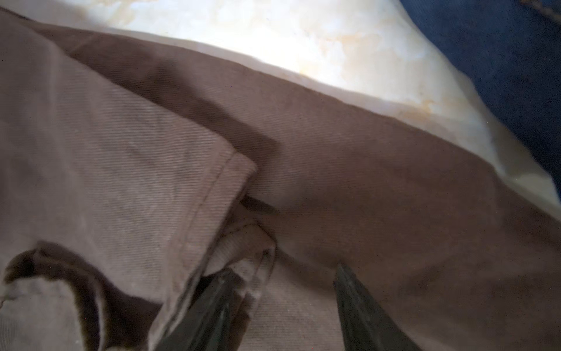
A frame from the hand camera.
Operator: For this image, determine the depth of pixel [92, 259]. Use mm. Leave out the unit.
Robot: 114
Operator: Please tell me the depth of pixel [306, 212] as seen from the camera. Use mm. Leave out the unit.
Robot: 103
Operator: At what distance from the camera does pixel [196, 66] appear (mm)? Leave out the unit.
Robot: 118
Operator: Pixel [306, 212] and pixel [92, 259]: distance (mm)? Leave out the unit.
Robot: 127
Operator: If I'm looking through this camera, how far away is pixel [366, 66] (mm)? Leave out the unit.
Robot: 118
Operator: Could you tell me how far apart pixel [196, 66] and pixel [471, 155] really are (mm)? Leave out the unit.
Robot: 159
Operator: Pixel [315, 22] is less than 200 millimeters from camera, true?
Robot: yes
